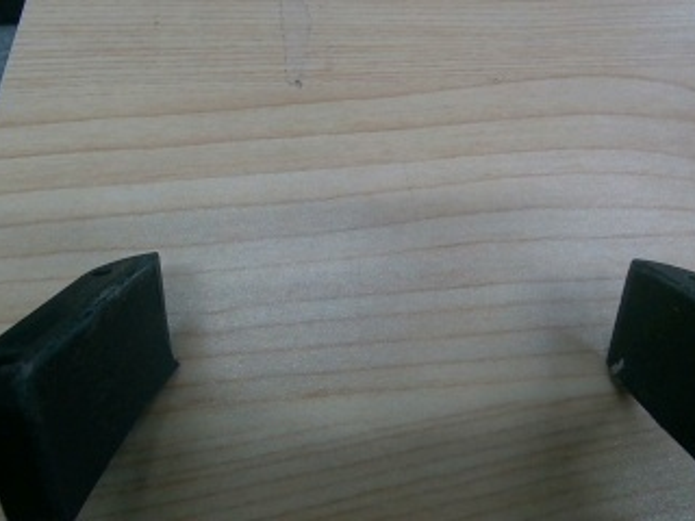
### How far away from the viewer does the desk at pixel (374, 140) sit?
123 millimetres.

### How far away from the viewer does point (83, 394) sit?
63 millimetres.

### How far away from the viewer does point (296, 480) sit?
88 millimetres.

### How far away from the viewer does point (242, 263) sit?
107 millimetres.

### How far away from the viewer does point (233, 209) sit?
113 millimetres.

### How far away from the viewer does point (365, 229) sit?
112 millimetres.

